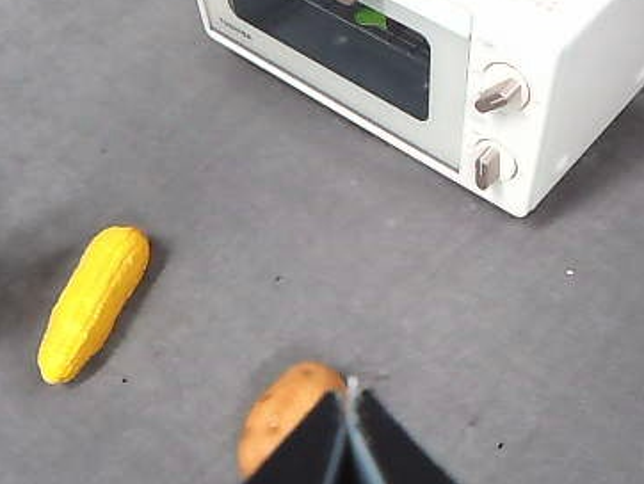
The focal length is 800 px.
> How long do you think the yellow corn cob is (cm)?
Maybe 12.9 cm.
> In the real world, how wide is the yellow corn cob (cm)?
Approximately 4.4 cm.
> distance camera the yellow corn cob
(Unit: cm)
Approximately 60.1 cm.
